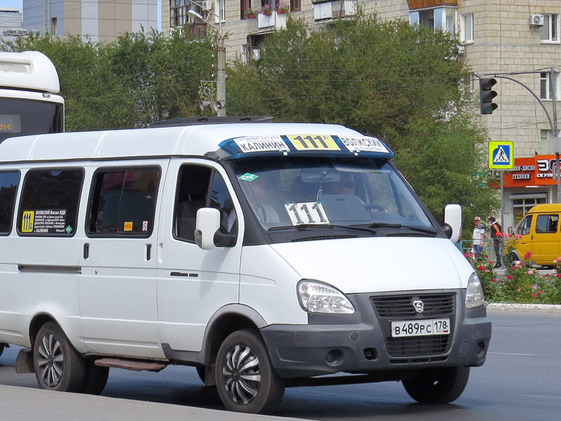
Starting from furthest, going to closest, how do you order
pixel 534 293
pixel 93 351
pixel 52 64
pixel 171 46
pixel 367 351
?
pixel 171 46 → pixel 534 293 → pixel 52 64 → pixel 93 351 → pixel 367 351

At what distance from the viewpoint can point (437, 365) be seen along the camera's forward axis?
10.4 metres

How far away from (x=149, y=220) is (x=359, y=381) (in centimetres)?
215

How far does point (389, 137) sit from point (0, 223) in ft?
161

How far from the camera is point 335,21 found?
65.0 metres

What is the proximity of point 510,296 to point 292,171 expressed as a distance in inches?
618

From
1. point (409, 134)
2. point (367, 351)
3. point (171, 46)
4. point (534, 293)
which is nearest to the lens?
point (367, 351)

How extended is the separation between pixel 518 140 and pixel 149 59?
62.0 ft

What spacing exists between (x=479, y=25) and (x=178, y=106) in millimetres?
15742

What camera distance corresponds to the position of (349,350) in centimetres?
992

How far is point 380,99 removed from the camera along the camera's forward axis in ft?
199

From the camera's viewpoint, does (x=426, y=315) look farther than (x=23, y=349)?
No

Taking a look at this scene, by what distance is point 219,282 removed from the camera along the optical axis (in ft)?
34.8

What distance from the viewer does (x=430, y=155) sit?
52.9 meters

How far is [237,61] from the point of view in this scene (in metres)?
68.7

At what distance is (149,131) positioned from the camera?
1151cm

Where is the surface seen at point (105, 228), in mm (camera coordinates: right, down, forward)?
(-1456, 150, 11676)

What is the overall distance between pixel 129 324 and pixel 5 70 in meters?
5.04

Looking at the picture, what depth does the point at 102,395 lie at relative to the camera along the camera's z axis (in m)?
12.1

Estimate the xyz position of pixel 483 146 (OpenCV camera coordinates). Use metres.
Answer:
(9.47, -3.00, 66.16)

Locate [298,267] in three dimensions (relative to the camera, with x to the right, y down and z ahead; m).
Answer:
(0.13, 0.40, 10.05)

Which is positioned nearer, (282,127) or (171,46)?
(282,127)

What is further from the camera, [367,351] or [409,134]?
[409,134]
